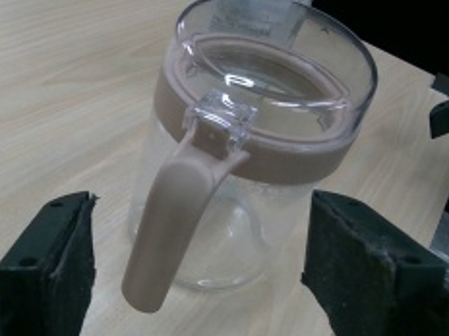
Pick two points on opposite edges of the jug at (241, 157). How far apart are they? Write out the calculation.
Actual size ≈ 13.2 cm
Edges: (198, 288), (293, 2)
Size in pixels = √((293 - 198)² + (288 - 2)²) = 301 px
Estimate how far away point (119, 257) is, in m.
0.205
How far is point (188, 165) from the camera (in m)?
0.125
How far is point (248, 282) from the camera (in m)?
0.206
